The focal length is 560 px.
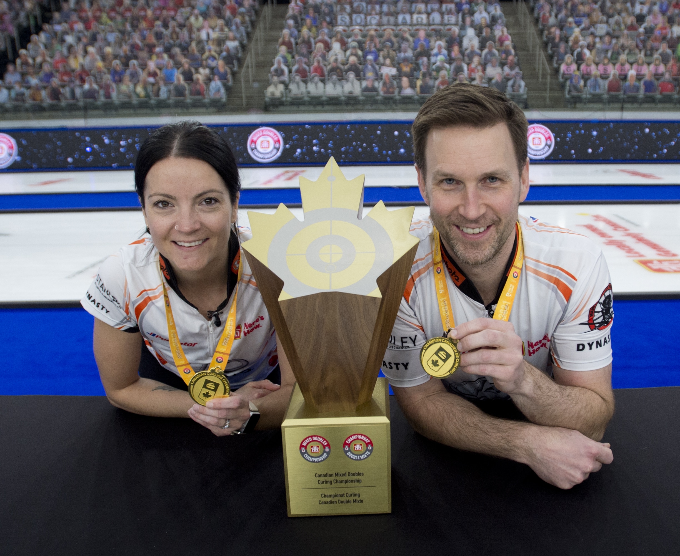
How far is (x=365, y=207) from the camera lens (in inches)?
261

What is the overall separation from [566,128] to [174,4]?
11.9 meters

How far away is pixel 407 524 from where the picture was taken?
44.4 inches

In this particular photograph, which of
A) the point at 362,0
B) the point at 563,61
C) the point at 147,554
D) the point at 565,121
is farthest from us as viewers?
the point at 362,0

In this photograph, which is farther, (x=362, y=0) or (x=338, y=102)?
(x=362, y=0)

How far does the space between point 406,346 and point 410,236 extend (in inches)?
22.8

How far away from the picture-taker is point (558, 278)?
1.64m

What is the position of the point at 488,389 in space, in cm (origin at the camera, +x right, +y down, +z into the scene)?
(48, 36, 182)

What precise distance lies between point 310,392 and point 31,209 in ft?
24.1

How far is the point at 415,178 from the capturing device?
9.32m

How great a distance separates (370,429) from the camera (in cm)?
112

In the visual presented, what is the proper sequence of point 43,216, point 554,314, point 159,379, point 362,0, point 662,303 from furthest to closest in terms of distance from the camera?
point 362,0 > point 43,216 > point 662,303 > point 159,379 > point 554,314

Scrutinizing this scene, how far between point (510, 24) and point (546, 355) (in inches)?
641

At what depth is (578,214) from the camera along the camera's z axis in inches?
254

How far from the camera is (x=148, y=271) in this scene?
181 cm

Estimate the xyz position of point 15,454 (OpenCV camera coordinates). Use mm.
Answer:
(-820, 447, 1418)

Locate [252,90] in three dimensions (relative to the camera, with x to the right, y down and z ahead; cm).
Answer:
(-187, -403, 1205)

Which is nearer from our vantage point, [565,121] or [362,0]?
[565,121]

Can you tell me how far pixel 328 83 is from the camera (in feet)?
39.3

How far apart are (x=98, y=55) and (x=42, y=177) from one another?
5.29 m

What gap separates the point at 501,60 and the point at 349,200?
44.5 ft

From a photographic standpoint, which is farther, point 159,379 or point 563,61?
point 563,61

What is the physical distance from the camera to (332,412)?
1.17m
